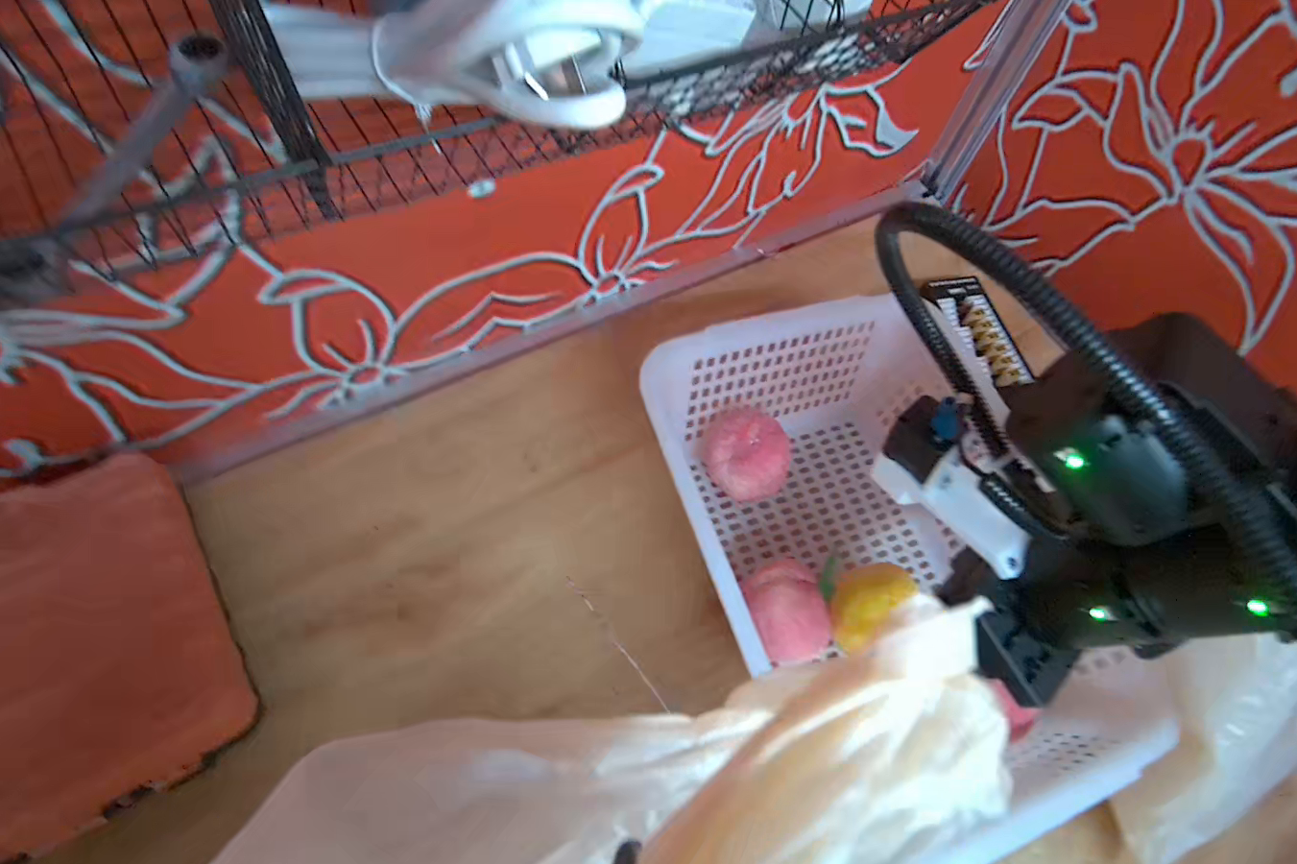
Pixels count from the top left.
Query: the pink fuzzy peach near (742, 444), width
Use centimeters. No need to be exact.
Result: approximately 7 centimeters
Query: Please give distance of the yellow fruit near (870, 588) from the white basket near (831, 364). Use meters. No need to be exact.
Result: approximately 0.18 meters
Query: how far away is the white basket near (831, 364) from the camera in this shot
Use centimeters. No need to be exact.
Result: approximately 53 centimeters
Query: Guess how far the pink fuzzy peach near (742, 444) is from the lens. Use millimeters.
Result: approximately 484 millimeters
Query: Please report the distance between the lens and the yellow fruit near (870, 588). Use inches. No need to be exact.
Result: approximately 18 inches
